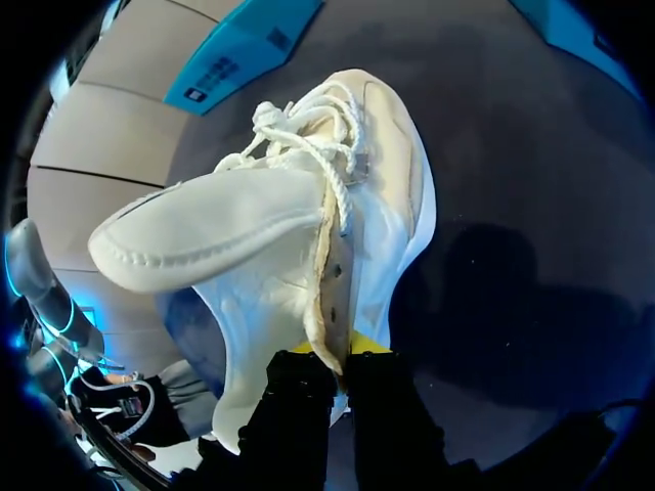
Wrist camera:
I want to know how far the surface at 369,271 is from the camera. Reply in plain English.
The surface at 369,271 is at a depth of 4.2 in.
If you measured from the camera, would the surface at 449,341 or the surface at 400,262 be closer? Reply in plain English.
For the surface at 449,341 versus the surface at 400,262, closer to the camera is the surface at 400,262.
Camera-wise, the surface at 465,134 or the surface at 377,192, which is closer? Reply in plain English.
In the comparison between the surface at 465,134 and the surface at 377,192, the closer to the camera is the surface at 377,192.
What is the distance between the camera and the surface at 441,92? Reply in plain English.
The scene depth at the surface at 441,92 is 5.6 in.
